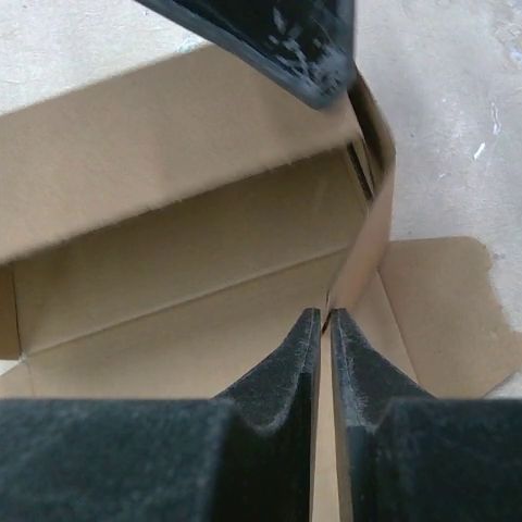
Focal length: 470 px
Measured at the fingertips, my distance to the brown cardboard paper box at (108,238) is 140 mm.
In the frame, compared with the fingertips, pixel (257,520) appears lower.
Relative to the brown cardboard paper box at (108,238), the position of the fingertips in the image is lower.
